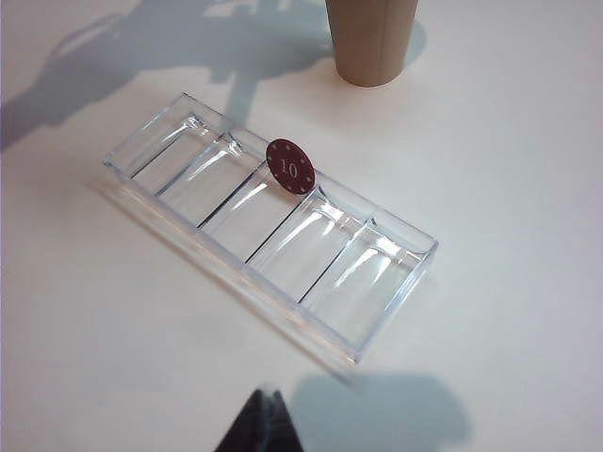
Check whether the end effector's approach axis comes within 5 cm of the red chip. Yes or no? Yes
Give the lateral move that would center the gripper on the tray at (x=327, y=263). Right 1.8 cm
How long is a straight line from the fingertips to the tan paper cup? 25.2 cm
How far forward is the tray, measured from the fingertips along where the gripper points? 14.3 cm
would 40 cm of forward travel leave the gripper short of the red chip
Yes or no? No
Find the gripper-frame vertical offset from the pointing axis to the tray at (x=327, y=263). Down 7.1 cm
